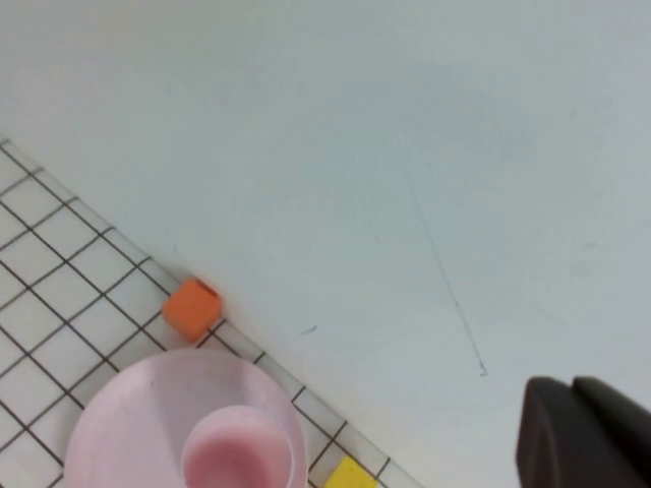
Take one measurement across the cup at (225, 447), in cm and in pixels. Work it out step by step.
Real size ≈ 8.8 cm
Edge pixels: (184, 447), (290, 447)
Apparent size = 290 − 184 = 106 px
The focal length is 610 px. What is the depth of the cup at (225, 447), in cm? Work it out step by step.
Depth = focal length × real size ÷ apparent size = 610 × 8.8 ÷ 106 = 50.6 cm
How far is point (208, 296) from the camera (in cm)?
55.9
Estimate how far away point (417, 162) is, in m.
0.29
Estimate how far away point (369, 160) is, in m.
0.32
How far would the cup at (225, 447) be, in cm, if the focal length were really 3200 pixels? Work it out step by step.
Depth = focal length × real size ÷ apparent size = 3200 × 8.8 ÷ 106 = 265.7 cm
